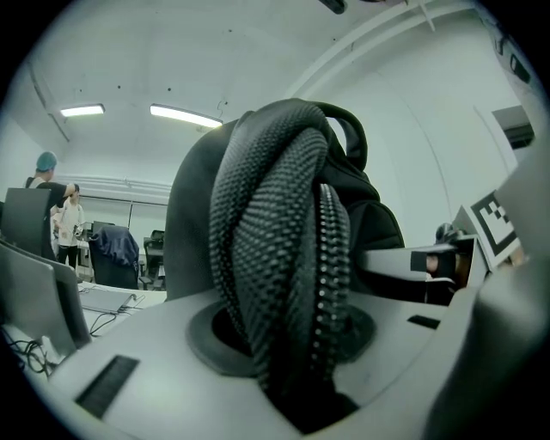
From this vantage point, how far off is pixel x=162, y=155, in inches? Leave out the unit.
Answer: 78.9
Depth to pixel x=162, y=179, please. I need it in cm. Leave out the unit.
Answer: 212.2
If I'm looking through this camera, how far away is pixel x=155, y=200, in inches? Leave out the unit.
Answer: 87.1
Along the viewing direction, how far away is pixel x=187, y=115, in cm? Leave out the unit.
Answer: 130.8
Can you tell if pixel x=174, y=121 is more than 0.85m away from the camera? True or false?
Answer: true
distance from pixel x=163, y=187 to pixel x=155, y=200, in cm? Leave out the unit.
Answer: 55.2
